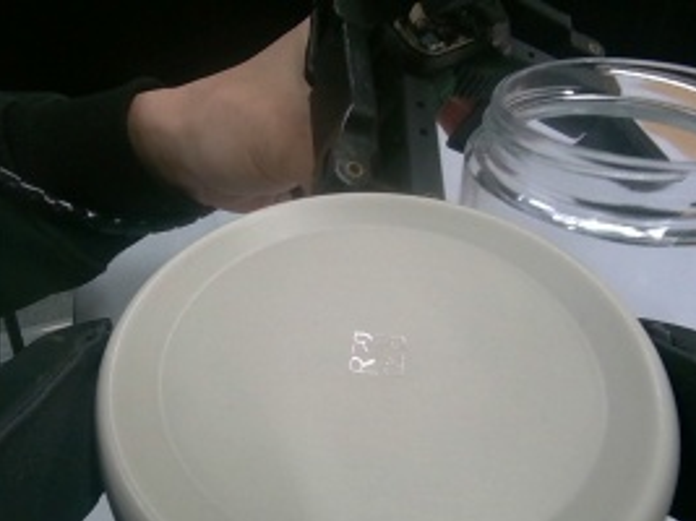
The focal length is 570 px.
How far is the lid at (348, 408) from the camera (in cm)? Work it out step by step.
Actual span ≈ 7.4 cm
Endpoints: (97, 408), (673, 408)
Apparent span = 673 - 97 = 576 px
Depth = focal length * actual span / apparent span = 570 * 7.4 / 576 = 7.3 cm
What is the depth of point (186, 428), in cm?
7.2
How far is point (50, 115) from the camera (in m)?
0.243
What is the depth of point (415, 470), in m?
0.068
